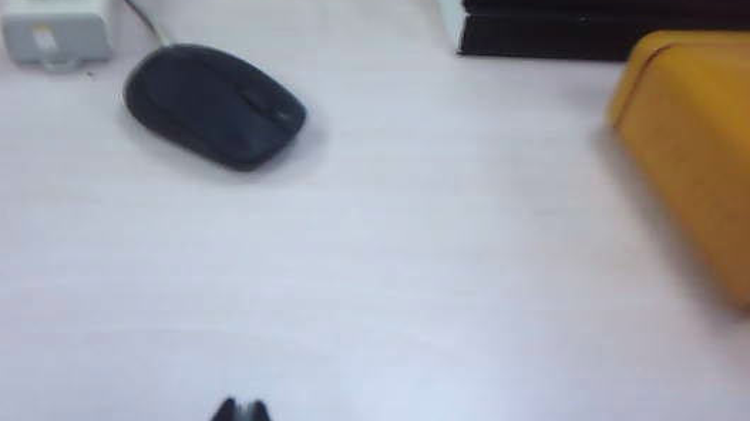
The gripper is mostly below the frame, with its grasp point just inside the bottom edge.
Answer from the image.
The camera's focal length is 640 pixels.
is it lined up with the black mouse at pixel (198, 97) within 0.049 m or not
nope

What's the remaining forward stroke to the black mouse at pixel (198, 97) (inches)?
8.9 in

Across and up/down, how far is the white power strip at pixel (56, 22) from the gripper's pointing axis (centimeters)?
13.2 cm left / 3.2 cm down

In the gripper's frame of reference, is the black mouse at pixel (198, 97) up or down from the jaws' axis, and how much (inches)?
2.0 in down

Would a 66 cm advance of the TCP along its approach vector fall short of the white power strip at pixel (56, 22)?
nope

